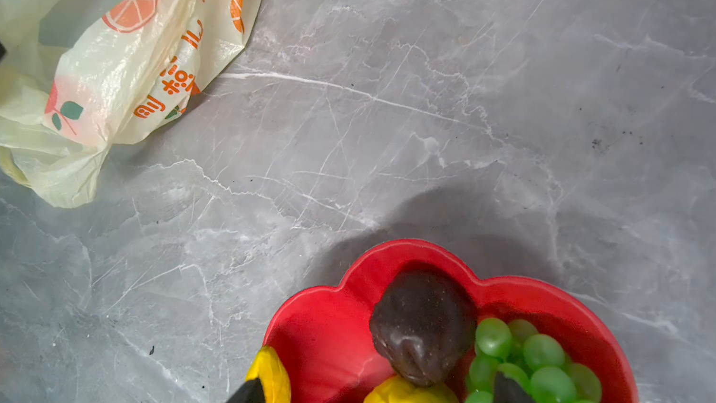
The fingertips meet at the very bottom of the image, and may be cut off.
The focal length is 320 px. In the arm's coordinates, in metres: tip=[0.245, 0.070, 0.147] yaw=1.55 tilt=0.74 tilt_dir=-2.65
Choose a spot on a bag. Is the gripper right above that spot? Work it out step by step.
Bag: pixel (84, 96)
Spot straight below the gripper: (431, 345)
Error right in the picture ≈ -0.273 m
Error up in the picture ≈ 0.166 m
Picture right, in the arm's axes = (cos(yaw), sin(yaw)) = (cos(1.55), sin(1.55)) = (0.021, 1.000)
Picture up, in the arm's axes = (-sin(yaw), cos(yaw)) = (-1.000, 0.021)
Move = error right · picture right + error up · picture up = -0.273 · (0.021, 1.000) + 0.166 · (-1.000, 0.021) = (-0.172, -0.270) m
Target = tip + move = (0.245, 0.070) + (-0.172, -0.270) = (0.073, -0.200) m
Distance to move = √((-0.172)² + (-0.270)²) = 0.320 m
Lined up (within 0.02 m)? 0.320 ≥ 0.02, so no
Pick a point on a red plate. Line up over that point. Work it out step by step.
Red plate: pixel (319, 336)
Spot straight below the gripper: (431, 345)
Error right in the picture ≈ -0.090 m
Error up in the picture ≈ -0.008 m (measured in the arm's xy plane; from this camera angle, the point appears above the landing spot)
Picture right, in the arm's axes = (cos(yaw), sin(yaw)) = (cos(1.55), sin(1.55)) = (0.021, 1.000)
Picture up, in the arm's axes = (-sin(yaw), cos(yaw)) = (-1.000, 0.021)
Move = error right · picture right + error up · picture up = -0.090 · (0.021, 1.000) + (-0.008) · (-1.000, 0.021) = (0.006, -0.090) m
Target = tip + move = (0.245, 0.070) + (0.006, -0.090) = (0.251, -0.020) m
Distance to move = √(0.006² + (-0.090)²) = 0.090 m
Lined up before the move (within 0.02 m)? 0.090 ≥ 0.02, so no
